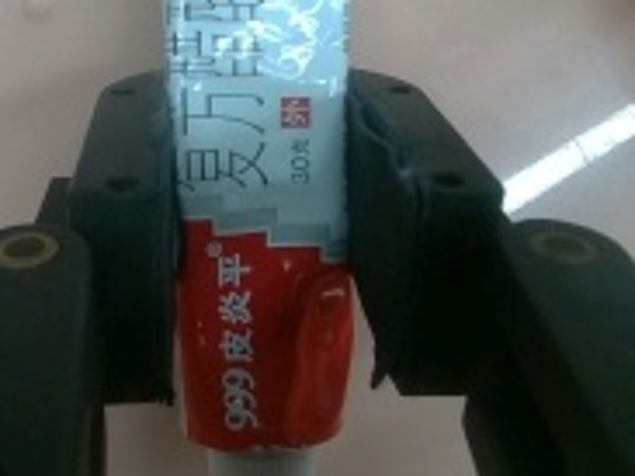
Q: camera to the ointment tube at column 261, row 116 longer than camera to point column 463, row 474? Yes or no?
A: no
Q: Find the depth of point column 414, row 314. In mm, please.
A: about 81 mm
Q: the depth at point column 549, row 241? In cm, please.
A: about 8.0 cm
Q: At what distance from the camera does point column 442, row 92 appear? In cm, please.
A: about 10.9 cm
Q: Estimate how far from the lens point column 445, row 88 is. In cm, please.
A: about 10.9 cm
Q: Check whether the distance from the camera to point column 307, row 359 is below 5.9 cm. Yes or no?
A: no
